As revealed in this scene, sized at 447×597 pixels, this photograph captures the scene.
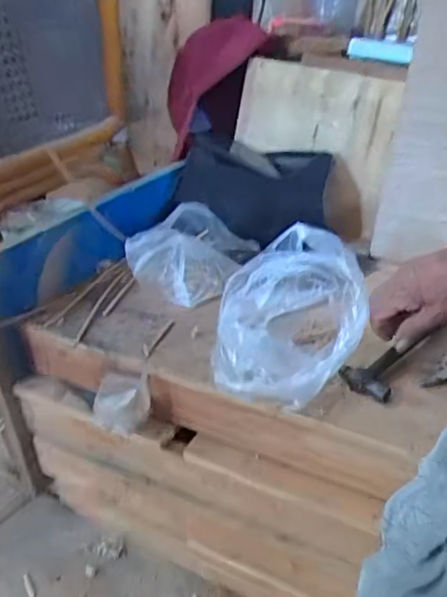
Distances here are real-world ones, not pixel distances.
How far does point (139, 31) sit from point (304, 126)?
44.2 centimetres

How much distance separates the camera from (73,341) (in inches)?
22.39

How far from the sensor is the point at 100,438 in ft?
1.84

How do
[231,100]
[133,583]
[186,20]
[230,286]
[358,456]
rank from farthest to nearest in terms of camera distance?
[186,20] → [231,100] → [133,583] → [230,286] → [358,456]

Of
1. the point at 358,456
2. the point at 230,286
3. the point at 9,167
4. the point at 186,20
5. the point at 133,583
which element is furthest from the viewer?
the point at 186,20

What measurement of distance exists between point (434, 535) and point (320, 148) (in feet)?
2.06

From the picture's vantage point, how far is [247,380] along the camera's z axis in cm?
44.7

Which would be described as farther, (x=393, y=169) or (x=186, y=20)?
(x=186, y=20)

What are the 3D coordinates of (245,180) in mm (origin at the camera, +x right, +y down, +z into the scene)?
(34, -167, 767)

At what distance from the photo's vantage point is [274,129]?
0.82 m

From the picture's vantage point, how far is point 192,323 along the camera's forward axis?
0.59 m

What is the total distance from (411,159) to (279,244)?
29.0 centimetres

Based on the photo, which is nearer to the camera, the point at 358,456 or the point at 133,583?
the point at 358,456

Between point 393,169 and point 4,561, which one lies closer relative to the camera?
point 4,561

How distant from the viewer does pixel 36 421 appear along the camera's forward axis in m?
0.63

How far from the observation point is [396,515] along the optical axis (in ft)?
1.05

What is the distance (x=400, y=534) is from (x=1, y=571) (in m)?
0.55

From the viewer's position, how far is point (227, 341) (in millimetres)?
486

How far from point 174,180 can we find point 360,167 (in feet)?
0.89

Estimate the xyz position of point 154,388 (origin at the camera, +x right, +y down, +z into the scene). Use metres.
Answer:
(-0.070, 0.094, 0.528)

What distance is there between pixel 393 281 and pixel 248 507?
265 millimetres

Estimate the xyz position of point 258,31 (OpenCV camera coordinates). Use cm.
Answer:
(5.8, -40.2, 83.6)

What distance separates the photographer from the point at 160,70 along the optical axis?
1084 mm
